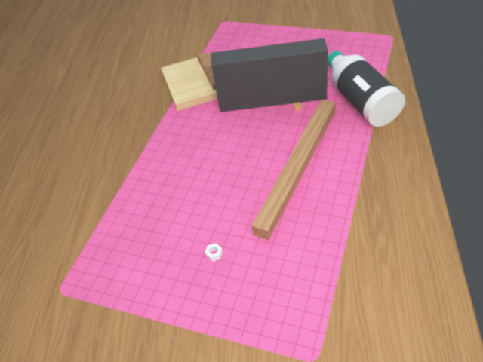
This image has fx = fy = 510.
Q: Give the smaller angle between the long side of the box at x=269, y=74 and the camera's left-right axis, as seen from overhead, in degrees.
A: Approx. 3 degrees.
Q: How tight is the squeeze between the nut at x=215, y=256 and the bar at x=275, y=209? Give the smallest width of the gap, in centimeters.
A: Approx. 4.8 centimeters.
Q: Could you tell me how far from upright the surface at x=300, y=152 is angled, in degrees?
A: Approx. 90 degrees.
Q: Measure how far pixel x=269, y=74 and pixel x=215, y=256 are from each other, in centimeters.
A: Approx. 31.8 centimeters.
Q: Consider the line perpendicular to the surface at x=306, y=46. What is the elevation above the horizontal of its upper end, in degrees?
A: Approx. 90 degrees.
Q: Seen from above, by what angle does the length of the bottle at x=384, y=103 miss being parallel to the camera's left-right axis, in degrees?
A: Approx. 66 degrees.
